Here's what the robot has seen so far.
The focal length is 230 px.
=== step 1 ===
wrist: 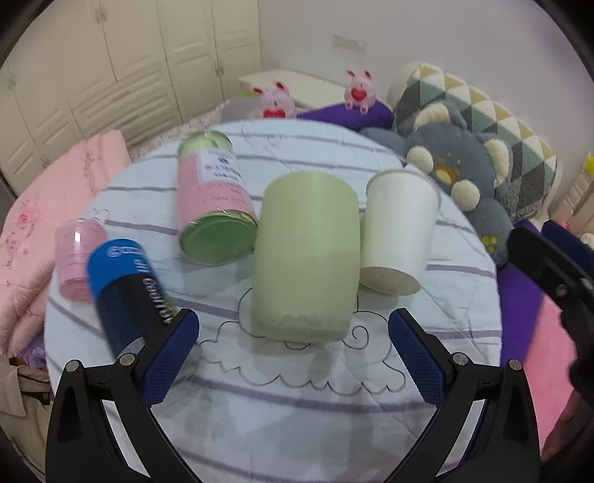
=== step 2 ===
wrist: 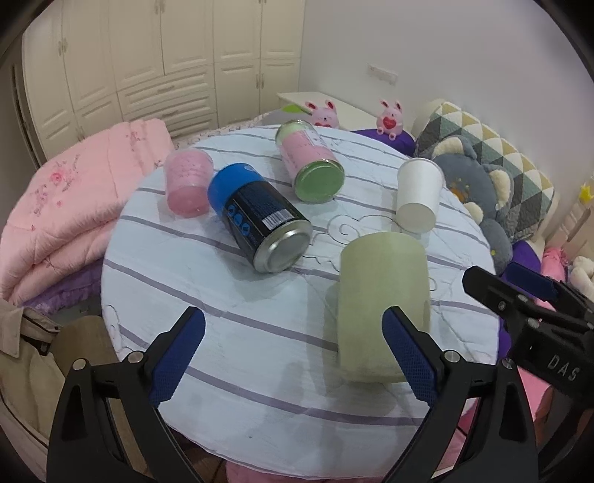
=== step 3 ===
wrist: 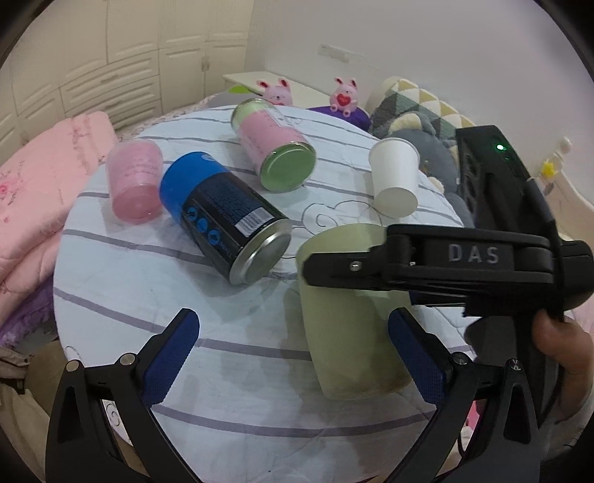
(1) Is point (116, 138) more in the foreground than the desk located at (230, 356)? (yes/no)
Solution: no
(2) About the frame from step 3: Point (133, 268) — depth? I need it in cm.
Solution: about 16.4 cm
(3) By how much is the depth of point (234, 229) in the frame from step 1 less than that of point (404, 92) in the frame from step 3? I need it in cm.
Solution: 58.5 cm
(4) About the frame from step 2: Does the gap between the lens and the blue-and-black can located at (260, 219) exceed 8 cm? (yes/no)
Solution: yes
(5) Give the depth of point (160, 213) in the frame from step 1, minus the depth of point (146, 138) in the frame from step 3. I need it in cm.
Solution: -4.6 cm
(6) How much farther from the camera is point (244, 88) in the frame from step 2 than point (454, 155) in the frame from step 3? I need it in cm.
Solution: 95.4 cm
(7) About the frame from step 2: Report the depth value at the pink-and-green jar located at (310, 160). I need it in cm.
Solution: about 24.8 cm
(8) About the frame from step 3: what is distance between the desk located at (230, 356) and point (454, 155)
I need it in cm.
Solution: about 89.5 cm
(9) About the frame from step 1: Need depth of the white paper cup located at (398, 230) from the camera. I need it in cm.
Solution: about 15.0 cm
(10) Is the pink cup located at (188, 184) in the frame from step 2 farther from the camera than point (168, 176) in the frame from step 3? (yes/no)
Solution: yes
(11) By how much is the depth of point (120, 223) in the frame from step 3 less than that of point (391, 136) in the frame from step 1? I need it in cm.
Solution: 45.5 cm
